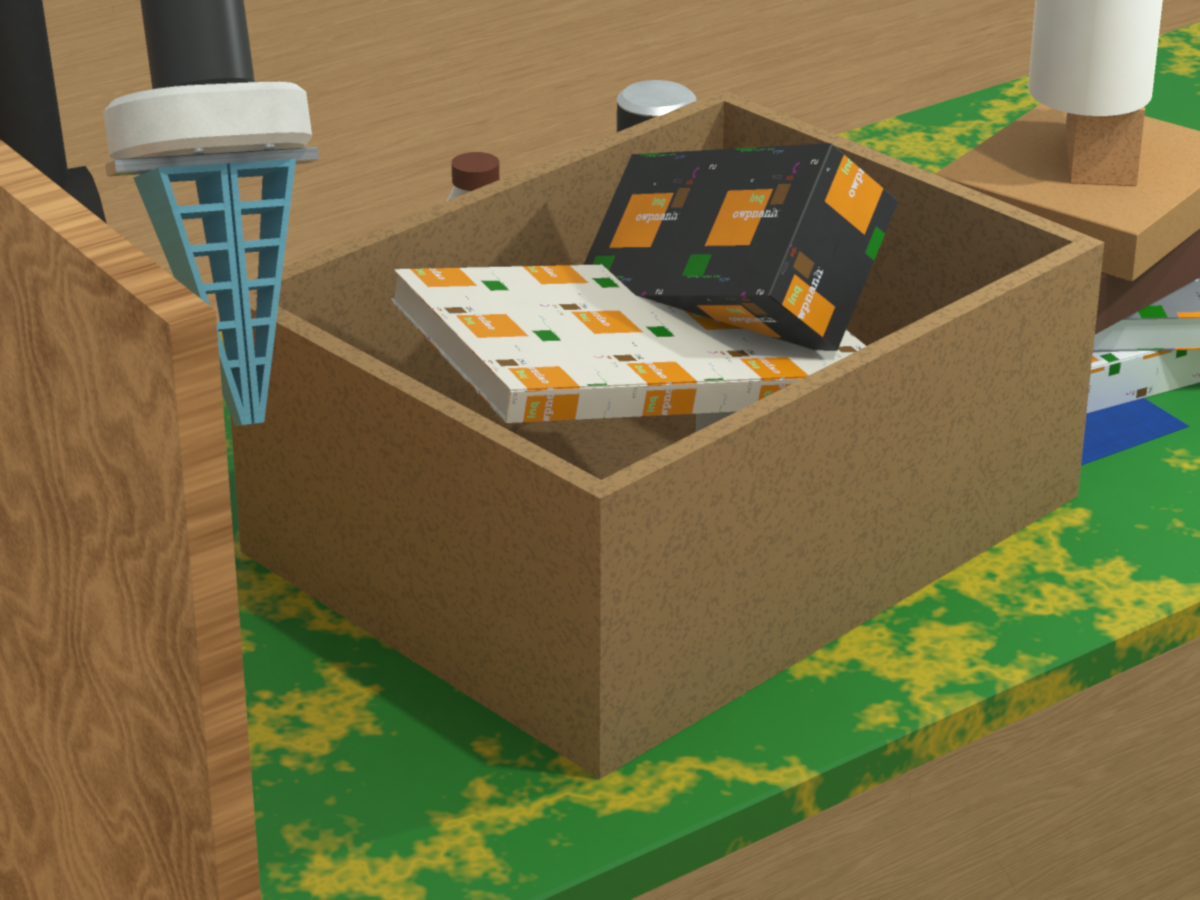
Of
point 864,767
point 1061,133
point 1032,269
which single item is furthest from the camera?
point 1061,133

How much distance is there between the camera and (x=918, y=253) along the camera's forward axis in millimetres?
1698

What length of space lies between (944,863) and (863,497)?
1.243 m

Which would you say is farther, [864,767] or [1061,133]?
[1061,133]

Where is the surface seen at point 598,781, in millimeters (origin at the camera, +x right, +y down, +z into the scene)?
(-1, 171, 1451)

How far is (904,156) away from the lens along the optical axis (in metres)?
2.107

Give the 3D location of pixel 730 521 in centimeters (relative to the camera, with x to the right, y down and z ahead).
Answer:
(6.7, 3.7, 144.8)

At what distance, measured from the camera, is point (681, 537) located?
1.423 meters

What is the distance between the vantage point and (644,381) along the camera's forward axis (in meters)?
1.488

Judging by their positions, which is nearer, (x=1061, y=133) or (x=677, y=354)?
(x=677, y=354)

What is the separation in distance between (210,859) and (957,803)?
1.648m

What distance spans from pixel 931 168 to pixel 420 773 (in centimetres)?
81.0

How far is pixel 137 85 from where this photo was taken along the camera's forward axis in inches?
169.00

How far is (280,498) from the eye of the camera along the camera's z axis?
1.582 m

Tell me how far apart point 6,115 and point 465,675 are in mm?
429

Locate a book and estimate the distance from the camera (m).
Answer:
(593, 345), 1.522 m

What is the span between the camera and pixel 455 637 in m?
1.503

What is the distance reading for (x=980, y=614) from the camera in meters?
1.583
